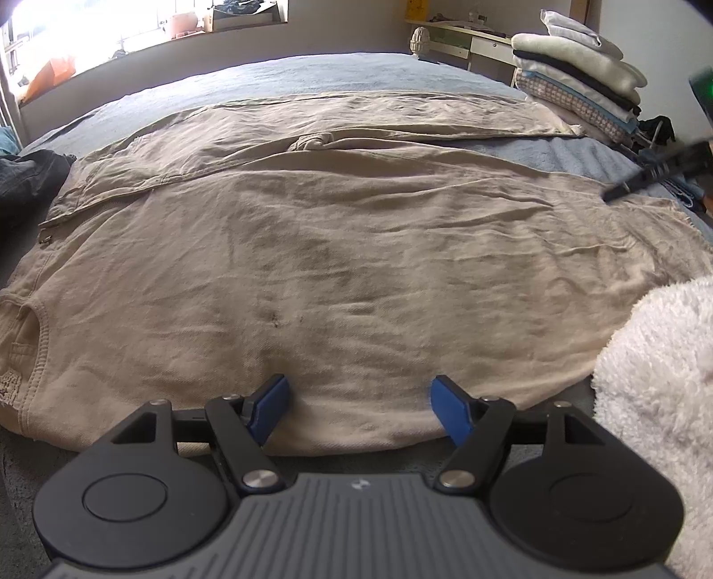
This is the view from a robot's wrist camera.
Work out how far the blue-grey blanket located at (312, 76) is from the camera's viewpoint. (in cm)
That's 59.5 cm.
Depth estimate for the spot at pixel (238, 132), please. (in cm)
Roughly 30.4 cm from the viewpoint.
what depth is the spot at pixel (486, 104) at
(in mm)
The spot at pixel (486, 104) sits about 503 mm away.
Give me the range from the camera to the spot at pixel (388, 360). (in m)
The depth is 0.164 m.
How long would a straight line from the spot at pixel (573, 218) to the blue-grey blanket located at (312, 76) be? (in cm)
They're about 60.6 cm apart.
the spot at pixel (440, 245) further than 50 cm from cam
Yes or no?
no
